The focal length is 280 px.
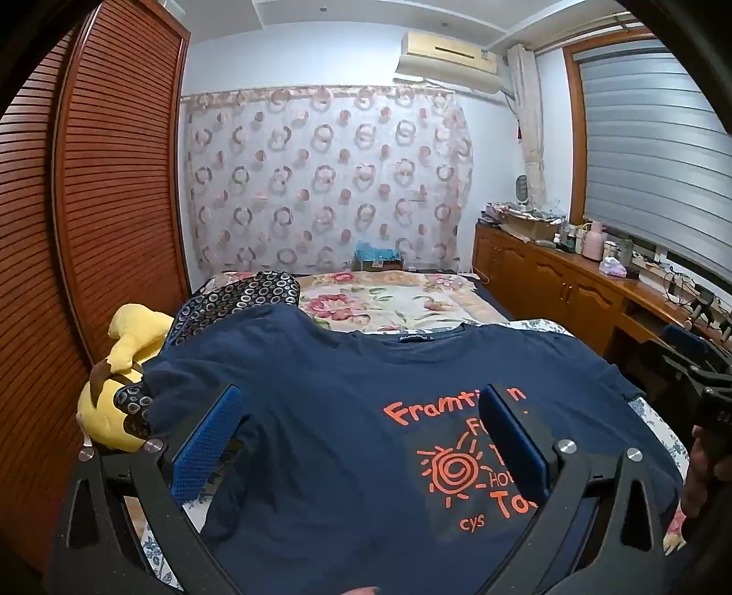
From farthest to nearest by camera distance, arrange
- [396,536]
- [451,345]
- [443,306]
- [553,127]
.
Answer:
[553,127] > [443,306] > [451,345] > [396,536]

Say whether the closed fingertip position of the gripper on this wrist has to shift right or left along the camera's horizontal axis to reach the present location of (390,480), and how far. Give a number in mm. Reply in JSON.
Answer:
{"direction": "right", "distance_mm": 29}

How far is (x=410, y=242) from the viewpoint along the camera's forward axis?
6.934 ft

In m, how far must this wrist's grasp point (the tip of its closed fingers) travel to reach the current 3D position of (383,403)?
0.194

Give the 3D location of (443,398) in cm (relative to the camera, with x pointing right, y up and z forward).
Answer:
(10.1, -10.6, 31.3)

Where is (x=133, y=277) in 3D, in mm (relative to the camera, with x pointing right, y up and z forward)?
(-772, 111, 749)

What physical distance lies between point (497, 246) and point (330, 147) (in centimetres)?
140.9

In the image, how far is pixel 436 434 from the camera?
0.868 ft

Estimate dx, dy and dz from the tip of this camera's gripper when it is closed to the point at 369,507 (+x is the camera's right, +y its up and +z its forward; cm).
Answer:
(1.0, -12.7, 5.9)

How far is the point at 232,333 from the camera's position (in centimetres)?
31.4

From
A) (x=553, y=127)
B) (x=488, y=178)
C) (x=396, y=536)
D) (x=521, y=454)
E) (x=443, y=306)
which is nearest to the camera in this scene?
(x=521, y=454)

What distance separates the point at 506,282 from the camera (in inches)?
71.46

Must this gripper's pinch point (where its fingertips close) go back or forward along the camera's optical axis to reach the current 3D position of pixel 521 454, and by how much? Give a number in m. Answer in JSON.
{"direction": "back", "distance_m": 0.062}

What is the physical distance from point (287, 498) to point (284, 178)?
202.8 centimetres

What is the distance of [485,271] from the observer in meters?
2.082

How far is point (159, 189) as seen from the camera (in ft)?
2.855

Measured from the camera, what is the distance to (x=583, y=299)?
1.114 m

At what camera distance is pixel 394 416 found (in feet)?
0.953

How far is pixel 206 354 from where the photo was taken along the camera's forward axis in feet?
0.910

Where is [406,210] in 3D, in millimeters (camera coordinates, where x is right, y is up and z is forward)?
(363, 743, 2023)

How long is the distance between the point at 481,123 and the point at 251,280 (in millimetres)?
2304

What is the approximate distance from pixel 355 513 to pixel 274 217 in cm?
203.1

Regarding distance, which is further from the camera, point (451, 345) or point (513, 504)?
point (451, 345)

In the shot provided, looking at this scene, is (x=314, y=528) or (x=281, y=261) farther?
(x=281, y=261)

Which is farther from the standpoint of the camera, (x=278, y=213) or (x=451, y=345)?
(x=278, y=213)

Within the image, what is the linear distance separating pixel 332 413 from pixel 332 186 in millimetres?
1909

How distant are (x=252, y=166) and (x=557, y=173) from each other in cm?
224.1
